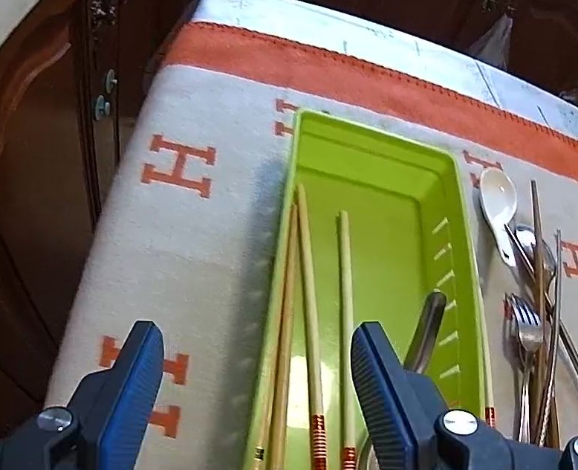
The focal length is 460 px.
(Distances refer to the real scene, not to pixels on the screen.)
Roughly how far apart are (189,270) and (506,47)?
3.232 ft

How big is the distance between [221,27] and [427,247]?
0.27 meters

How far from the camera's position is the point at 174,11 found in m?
0.90

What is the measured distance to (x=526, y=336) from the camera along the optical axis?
27.6 cm

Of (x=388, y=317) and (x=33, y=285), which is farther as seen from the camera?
(x=33, y=285)

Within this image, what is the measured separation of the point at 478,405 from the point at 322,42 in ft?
1.21

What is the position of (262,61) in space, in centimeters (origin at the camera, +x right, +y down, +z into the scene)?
(-2.2, -15.3, 38.4)

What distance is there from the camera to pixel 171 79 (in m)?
0.34

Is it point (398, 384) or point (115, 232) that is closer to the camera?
point (398, 384)

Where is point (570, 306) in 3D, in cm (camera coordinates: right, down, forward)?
(23.8, 6.1, 32.8)

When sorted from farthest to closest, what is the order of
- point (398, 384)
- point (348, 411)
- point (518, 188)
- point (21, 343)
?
point (21, 343)
point (518, 188)
point (348, 411)
point (398, 384)

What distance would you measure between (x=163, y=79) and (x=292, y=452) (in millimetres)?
286

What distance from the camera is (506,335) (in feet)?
0.96

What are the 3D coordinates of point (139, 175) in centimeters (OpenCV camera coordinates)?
(-9.7, -3.8, 28.3)

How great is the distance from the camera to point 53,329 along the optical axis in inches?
21.18

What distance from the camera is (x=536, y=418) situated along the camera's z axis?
251mm

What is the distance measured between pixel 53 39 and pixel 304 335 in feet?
1.21

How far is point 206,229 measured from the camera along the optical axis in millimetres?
276

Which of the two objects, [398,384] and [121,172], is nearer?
[398,384]

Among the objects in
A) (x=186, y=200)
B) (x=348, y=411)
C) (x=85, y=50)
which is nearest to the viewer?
(x=348, y=411)

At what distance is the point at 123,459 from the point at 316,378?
0.550 ft

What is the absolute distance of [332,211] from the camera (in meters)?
0.31

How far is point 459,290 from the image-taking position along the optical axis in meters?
0.26
